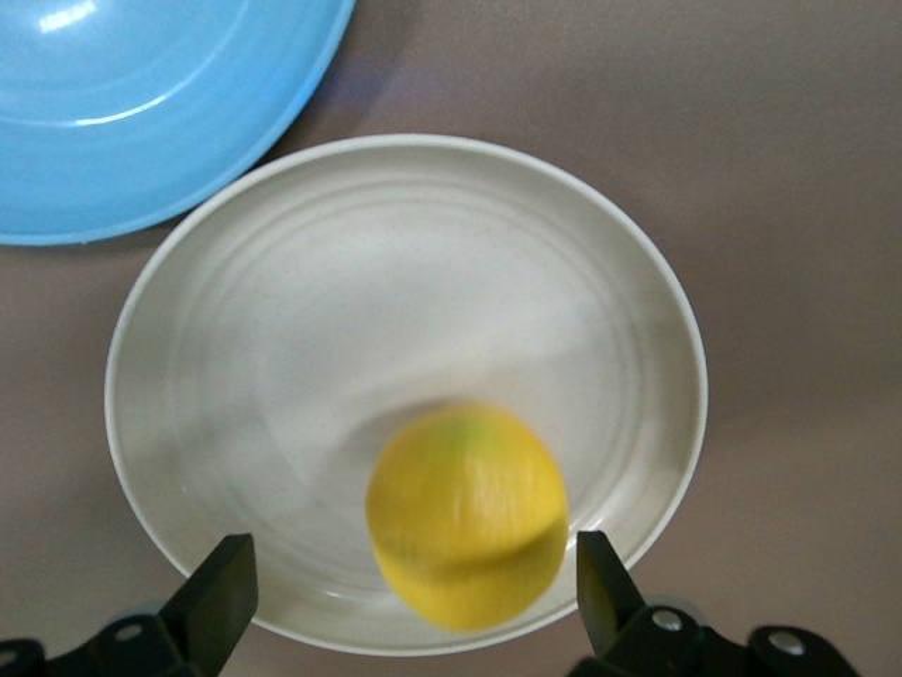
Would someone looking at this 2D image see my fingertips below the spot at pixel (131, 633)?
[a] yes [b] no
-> b
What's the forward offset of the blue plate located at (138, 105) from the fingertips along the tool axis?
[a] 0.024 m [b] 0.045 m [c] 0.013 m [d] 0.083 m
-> c
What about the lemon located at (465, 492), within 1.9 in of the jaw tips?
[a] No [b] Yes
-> b
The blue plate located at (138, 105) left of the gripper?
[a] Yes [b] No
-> a
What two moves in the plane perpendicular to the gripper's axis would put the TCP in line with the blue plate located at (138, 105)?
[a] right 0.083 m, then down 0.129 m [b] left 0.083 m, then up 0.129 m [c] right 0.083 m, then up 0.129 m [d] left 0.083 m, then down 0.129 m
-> b
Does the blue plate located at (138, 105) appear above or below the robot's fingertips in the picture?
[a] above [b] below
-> a
